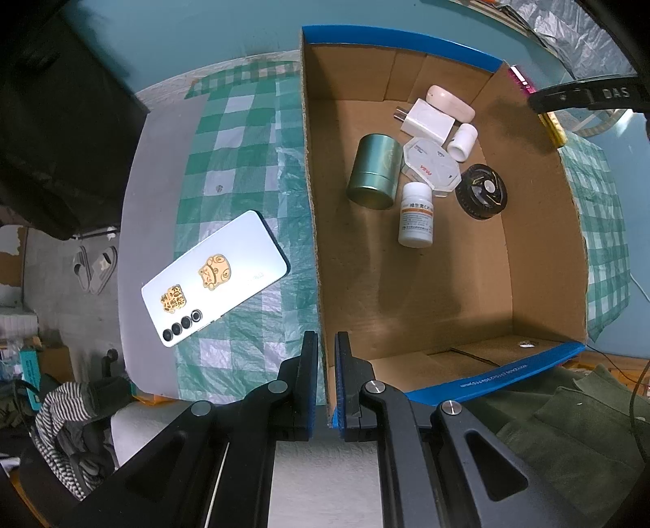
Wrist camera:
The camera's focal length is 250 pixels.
Operator: Depth estimate for the green checked cloth at <244, 133>, please.
Robot: approx. 24.7 cm
Operator: Say the depth of the green tin at <375, 172>.
Robot: approx. 19.7 cm
Operator: The white charger at <427, 119> closer than 40 cm to the lens?
Robot: yes
Operator: How far does the spot at pixel <295, 341> lie from the point of view of this shot?
Robot: approx. 22.6 cm
Operator: What's the depth to the white phone at <214, 278>?
Robot: approx. 22.7 cm
Operator: Tell me the distance between the camera and the white octagonal case at <430, 169>.
Robot: approx. 21.9 cm
Operator: What's the depth to the pale earbud case at <449, 97>?
Robot: approx. 20.1 cm
Operator: How far off is the white pill bottle at <416, 219> from whoever took this picture?
Robot: approx. 20.3 cm
